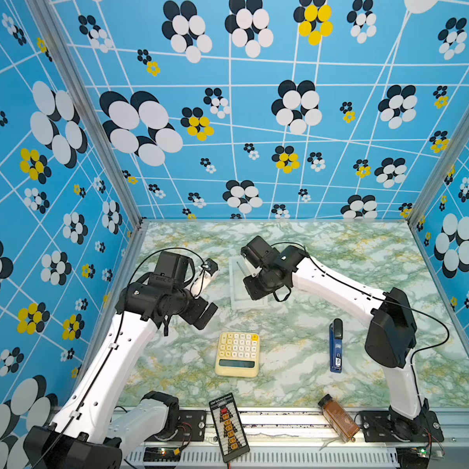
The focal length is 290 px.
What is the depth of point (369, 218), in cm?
125.8
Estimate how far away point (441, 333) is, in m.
0.911
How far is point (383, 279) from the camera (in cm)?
104.0
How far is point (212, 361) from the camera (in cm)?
85.6
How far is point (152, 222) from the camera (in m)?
1.232
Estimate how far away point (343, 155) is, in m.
1.033
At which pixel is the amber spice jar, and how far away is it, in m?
(345, 427), 0.711 m
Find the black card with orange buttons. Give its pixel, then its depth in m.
(225, 414), 0.749 m
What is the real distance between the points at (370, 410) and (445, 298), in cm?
53.3
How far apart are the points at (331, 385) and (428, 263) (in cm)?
65.7
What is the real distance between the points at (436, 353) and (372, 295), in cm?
53.3
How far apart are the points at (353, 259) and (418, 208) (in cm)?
36.5
